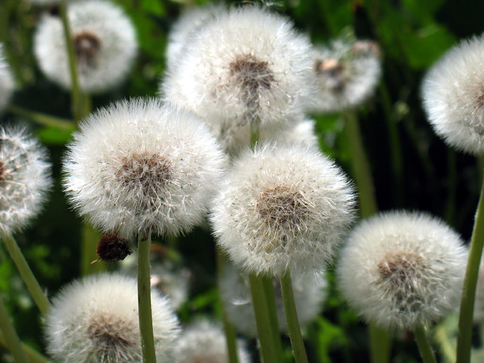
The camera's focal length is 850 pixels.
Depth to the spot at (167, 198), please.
About 23 cm.
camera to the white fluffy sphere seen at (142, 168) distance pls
About 23 cm.
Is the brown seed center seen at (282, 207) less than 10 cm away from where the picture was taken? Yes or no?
No.
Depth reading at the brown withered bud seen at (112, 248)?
About 23 cm.
